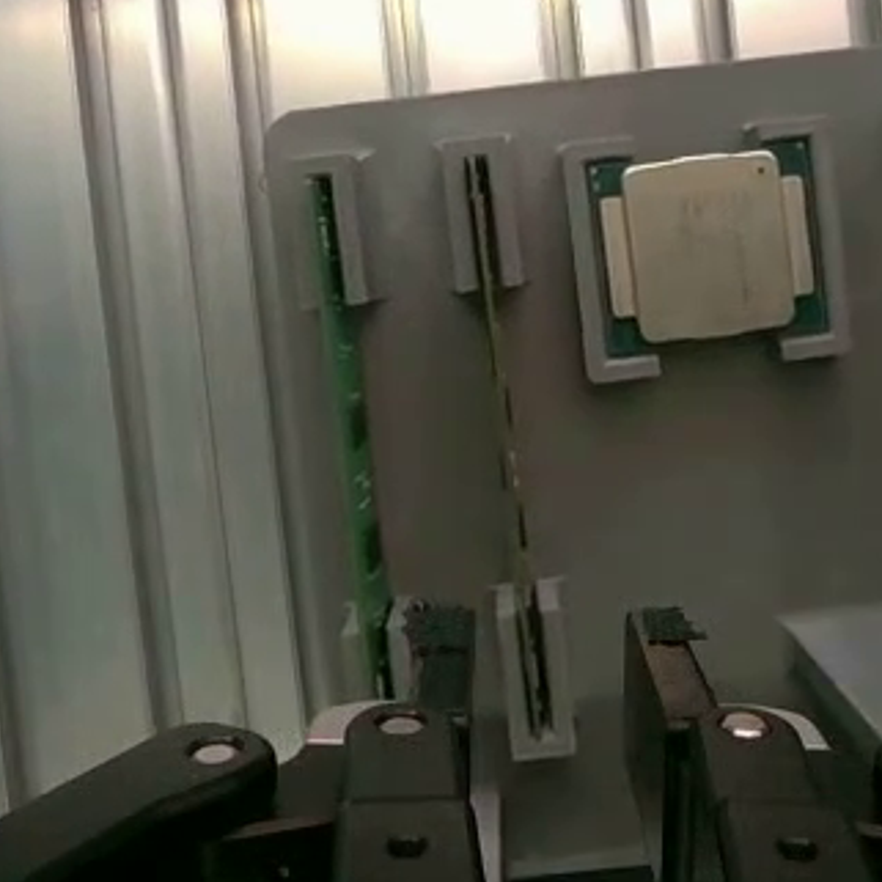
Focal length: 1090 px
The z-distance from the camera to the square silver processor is 26 centimetres.
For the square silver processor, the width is 4 centimetres.
